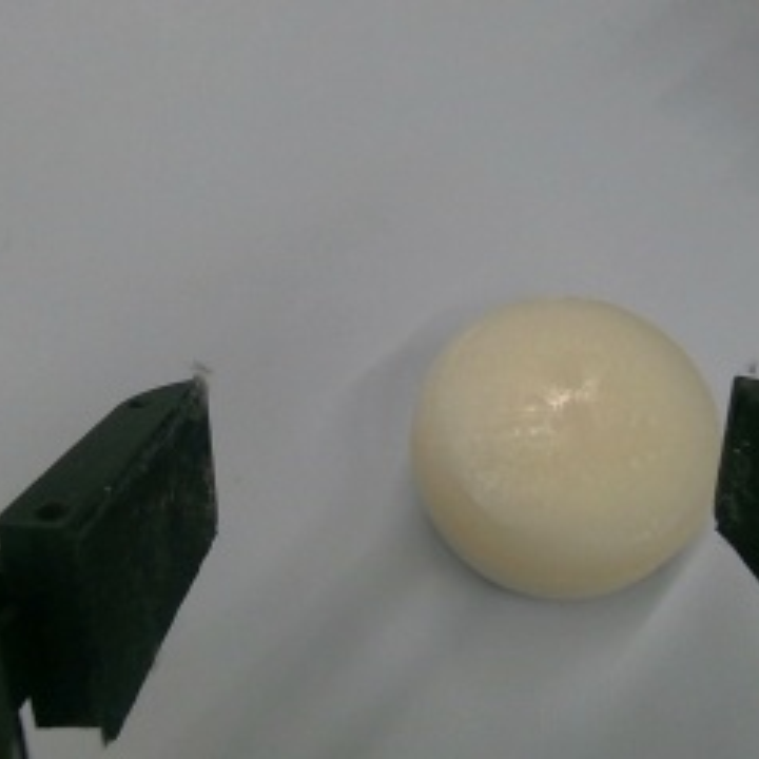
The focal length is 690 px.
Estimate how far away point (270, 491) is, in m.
0.171
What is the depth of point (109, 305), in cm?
20.1
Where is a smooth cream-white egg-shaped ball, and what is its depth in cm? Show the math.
Location: (564, 447)
Edges: (566, 298), (566, 596)
Apparent size = 596 − 298 = 298 px
Real size ≈ 6.6 cm
Distance from the camera = focal length × real size / apparent size = 690 × 6.6 / 298 = 15.3 cm
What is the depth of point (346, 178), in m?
0.227
